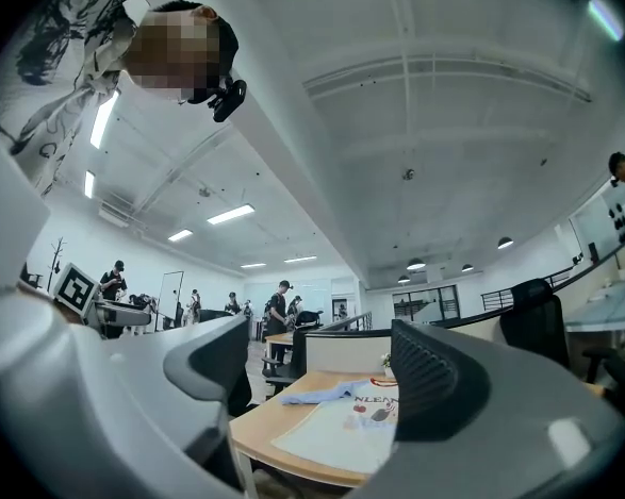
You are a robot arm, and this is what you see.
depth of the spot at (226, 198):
3.65 meters
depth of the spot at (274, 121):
0.80 meters
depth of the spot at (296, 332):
1.46 meters
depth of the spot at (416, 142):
2.12 meters
